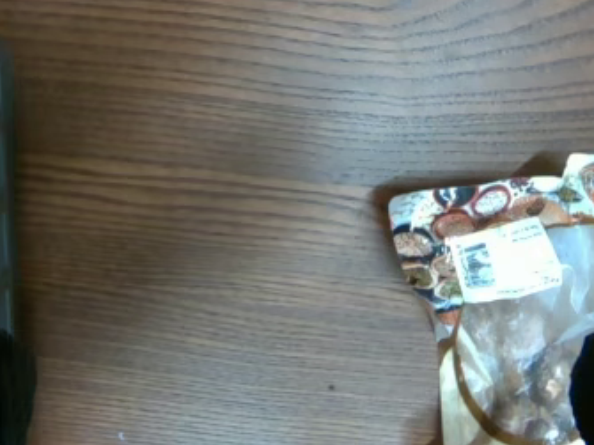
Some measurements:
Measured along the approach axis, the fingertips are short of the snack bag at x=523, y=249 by 16.7 centimeters.
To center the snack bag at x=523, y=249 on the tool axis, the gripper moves 11.2 centimeters to the right and 9.8 centimeters down.
